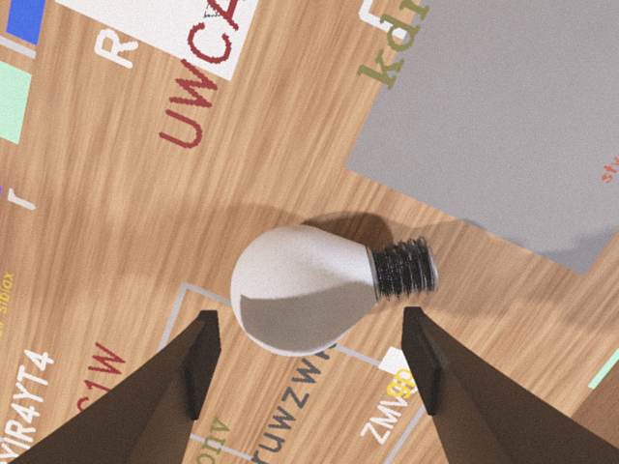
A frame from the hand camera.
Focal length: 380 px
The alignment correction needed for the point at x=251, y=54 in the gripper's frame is 3 centimetres left and 10 centimetres up.
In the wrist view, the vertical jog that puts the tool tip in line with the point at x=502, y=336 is 4 centimetres down.
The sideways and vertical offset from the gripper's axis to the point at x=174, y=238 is 7 centimetres left and 1 centimetre up.
